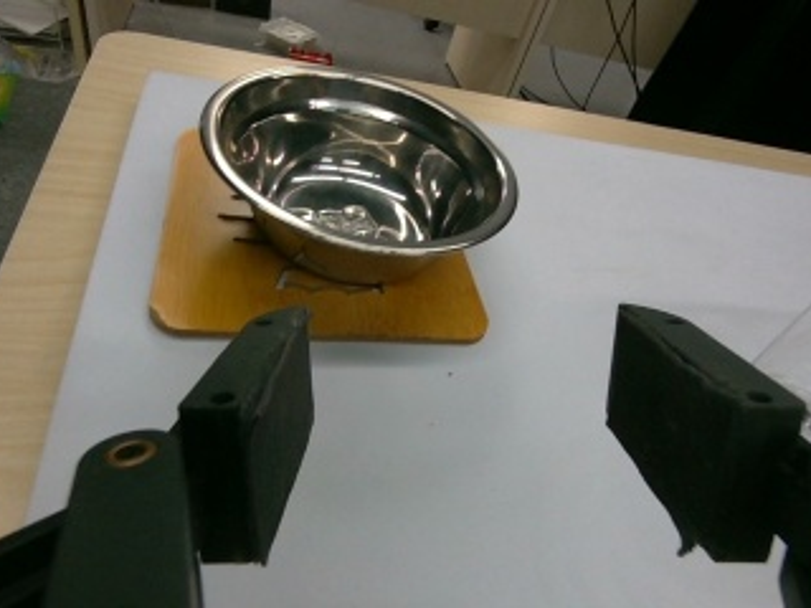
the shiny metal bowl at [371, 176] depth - 0.283 m
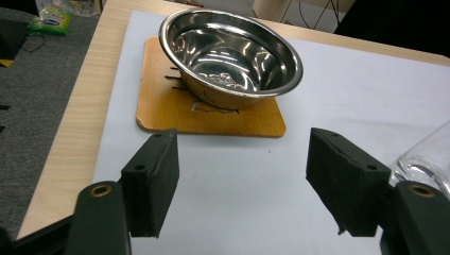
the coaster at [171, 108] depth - 0.206 m
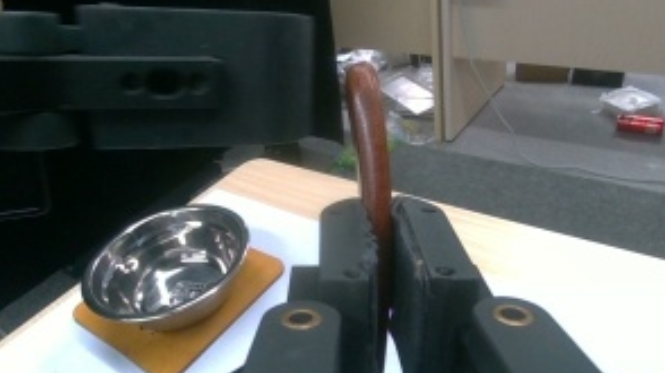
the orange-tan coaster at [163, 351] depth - 0.375 m
